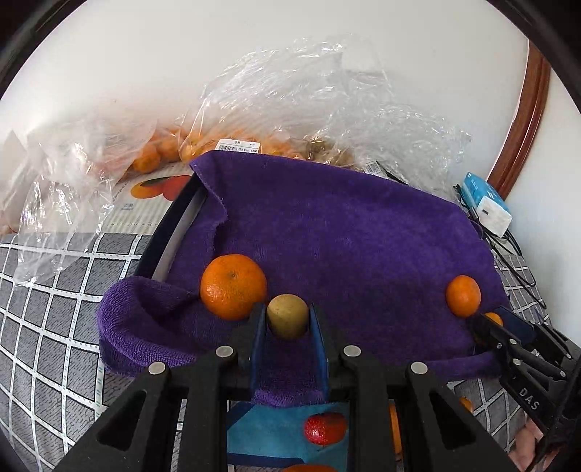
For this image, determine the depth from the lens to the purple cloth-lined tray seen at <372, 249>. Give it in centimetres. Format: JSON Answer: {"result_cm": 19.6}
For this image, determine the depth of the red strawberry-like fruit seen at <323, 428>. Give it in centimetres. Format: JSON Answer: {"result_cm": 8.7}
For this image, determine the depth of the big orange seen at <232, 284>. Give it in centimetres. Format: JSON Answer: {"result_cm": 12.1}
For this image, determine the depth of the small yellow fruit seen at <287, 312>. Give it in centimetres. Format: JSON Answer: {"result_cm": 10.5}
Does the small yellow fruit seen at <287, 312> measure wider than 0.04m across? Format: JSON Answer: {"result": false}
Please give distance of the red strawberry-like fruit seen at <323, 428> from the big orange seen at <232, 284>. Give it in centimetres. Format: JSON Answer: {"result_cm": 9.3}
